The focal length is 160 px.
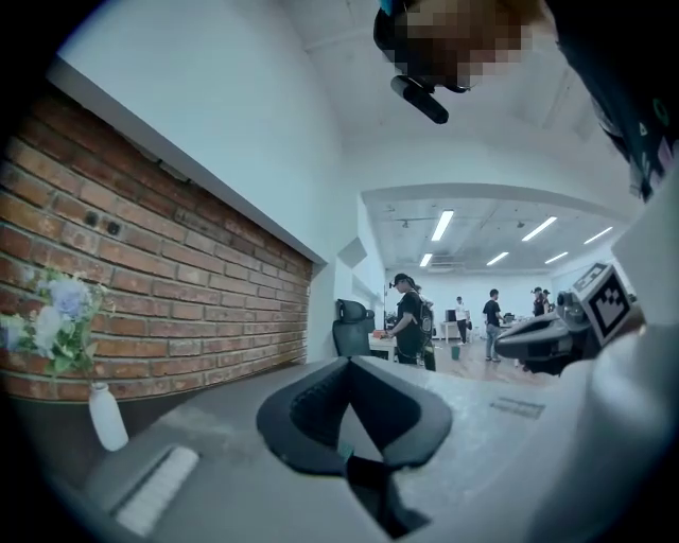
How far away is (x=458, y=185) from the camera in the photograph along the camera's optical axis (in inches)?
44.47

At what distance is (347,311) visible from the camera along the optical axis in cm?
104.9

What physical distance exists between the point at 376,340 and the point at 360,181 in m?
1.74

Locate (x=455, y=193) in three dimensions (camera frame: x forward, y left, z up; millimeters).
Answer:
(1241, -1055, 773)

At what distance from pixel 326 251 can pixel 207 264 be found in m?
0.75

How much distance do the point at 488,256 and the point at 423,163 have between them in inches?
207.53

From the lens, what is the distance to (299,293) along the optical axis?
1.03m

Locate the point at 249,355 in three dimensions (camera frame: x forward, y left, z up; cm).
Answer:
(61.3, 42.0, -36.2)

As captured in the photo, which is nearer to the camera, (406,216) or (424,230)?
(406,216)

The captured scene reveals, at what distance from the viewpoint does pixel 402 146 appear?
134.3cm

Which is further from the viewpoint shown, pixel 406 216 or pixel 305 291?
pixel 406 216

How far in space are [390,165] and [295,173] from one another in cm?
104.5

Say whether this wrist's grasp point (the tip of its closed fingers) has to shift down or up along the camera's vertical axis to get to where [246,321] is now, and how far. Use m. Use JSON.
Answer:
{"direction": "down", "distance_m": 0.151}

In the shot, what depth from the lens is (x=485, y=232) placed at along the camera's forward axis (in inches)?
126.78

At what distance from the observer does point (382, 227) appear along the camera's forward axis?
3.63m

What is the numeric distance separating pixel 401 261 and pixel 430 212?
255.4 centimetres

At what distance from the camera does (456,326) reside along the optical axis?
4.49 m

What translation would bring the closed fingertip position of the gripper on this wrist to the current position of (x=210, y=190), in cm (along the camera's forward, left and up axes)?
(30.0, 45.7, 33.9)

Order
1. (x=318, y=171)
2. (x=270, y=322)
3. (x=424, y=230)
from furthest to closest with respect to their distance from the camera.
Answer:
(x=424, y=230)
(x=318, y=171)
(x=270, y=322)

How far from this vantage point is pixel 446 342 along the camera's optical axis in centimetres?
443.8

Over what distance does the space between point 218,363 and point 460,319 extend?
5.85 m

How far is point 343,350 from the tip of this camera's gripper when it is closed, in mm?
876

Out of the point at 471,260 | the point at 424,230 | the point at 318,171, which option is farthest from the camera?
the point at 471,260

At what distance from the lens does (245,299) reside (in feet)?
2.06

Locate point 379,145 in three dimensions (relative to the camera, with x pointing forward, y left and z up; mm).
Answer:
(1428, -379, 1392)

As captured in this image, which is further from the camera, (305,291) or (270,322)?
(305,291)

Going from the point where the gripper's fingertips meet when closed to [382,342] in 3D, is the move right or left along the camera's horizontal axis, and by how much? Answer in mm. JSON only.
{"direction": "right", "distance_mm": 436}
